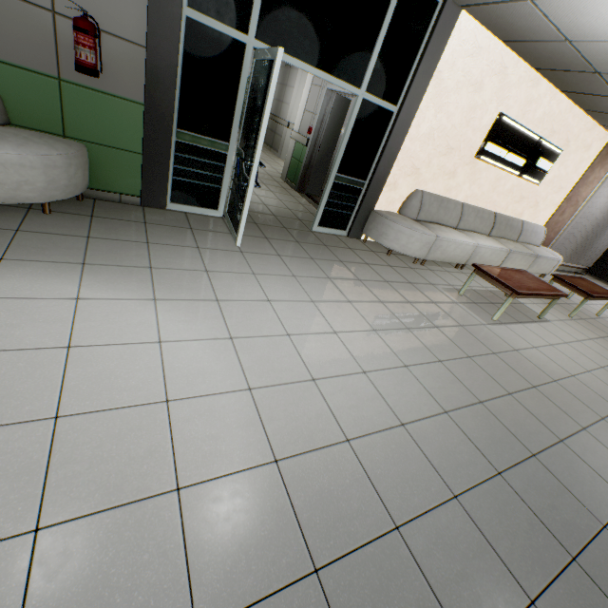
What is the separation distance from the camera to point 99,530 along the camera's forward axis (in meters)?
1.21

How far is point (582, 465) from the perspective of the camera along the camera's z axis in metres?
2.43

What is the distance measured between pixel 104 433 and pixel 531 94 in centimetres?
757

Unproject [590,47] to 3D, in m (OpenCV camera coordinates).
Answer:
(3.49, -3.13, 3.70)

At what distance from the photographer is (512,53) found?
15.3ft

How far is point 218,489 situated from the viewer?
146 centimetres

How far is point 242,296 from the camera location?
2.87 metres

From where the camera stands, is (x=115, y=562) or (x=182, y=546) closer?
(x=115, y=562)

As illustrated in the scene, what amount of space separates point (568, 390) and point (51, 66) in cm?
619

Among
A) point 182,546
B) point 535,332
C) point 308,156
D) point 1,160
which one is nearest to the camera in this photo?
point 182,546

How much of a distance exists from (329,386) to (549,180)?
801 centimetres

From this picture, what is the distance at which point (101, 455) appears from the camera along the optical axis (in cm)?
142

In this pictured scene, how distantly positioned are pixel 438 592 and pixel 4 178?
4072 mm

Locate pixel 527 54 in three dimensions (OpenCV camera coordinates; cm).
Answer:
(333, -371, 452)

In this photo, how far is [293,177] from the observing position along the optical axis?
24.1 feet

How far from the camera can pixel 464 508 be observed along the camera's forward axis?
5.86 feet

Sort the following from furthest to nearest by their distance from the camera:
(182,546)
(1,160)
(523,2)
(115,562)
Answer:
(523,2)
(1,160)
(182,546)
(115,562)

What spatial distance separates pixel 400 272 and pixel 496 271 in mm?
1415

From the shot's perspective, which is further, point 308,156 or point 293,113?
point 293,113

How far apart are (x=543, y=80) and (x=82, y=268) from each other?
7.44 meters

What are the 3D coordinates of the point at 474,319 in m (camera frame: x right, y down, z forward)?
(2.35, 0.22, 4.20)

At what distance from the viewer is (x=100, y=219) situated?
10.5 ft

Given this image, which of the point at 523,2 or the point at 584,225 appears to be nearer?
the point at 523,2
